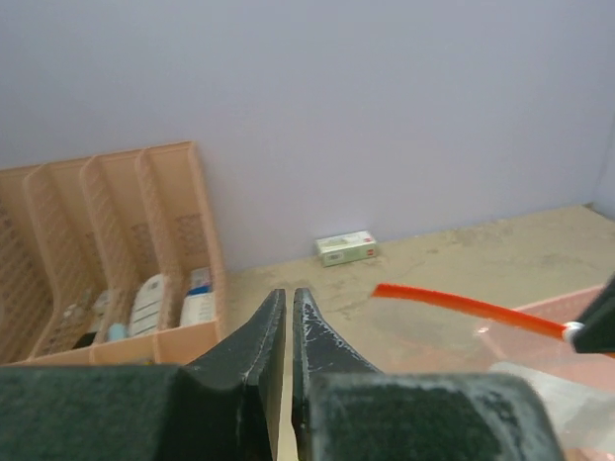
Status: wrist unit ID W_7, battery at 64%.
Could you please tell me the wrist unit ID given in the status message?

It is W_7.

Which one's further back, the point at <502, 123> or the point at <551, 296>?

The point at <502, 123>.

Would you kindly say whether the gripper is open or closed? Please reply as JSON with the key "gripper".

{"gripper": "closed"}

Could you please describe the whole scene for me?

A dark gripper reaches in from the bottom of the view over a light tan surface that meets a plain pale wall. On the left is a tan organizer with tall dividers and several items in its compartments, and a small green and white box sits near the wall. On the right, a translucent plastic bag with an orange-red strip along its edge is in view, with part of another dark object at the edge of the photo.

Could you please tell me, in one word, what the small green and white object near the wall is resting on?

Table

How far back from the lens is the spot at <466, 305>?

29 centimetres.

